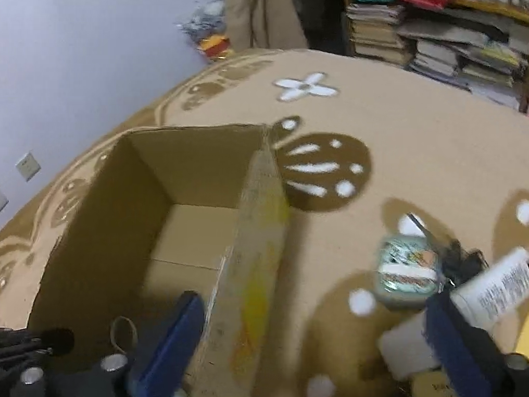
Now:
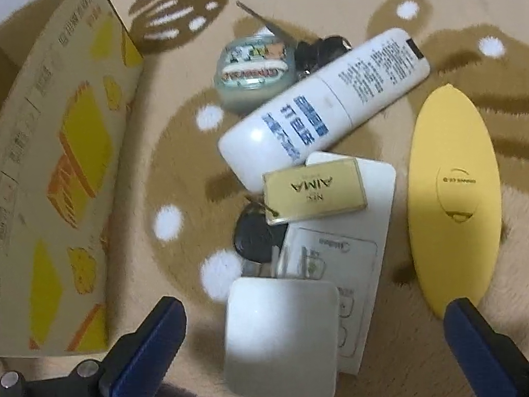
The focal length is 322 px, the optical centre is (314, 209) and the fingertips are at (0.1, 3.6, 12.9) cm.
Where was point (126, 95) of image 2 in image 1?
[278, 254]
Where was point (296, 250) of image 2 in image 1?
out of view
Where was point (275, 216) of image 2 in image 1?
out of view
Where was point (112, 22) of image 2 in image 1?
[275, 187]
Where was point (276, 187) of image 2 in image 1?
[421, 386]
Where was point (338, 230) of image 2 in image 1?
out of view
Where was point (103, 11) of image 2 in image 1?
[274, 176]
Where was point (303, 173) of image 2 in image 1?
[442, 377]
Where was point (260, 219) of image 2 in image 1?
out of view
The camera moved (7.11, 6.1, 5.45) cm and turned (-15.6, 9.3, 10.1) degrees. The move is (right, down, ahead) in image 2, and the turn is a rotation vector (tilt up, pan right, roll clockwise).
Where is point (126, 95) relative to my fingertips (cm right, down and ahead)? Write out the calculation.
In image 1: (278, 254)
Lens distortion: too large to triangulate
Estimated depth ~ 20.2 cm
Right of the camera ~ -14.2 cm
Down from the camera ~ -8.7 cm
From the fingertips = (right, down, depth) - fingertips = (-14.2, -8.7, 20.2) - (0.1, 3.6, 12.9) = (-14.3, -12.3, 7.3) cm
If I closed now, would that point be between the fingertips? no
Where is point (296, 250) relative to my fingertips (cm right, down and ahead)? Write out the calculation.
In image 1: out of view, so can't triangulate
Estimated depth ~ 14.8 cm
Right of the camera = (x - centre x) * depth / focal length = (296 - 314) * 14.8 / 322 = -0.8 cm
Down from the camera = (y - centre y) * depth / focal length = (250 - 209) * 14.8 / 322 = 1.9 cm
From the fingertips = (right, down, depth) - fingertips = (-0.8, 1.9, 14.8) - (0.1, 3.6, 12.9) = (-0.9, -1.7, 1.9) cm
If I closed now, would that point be between the fingertips? no
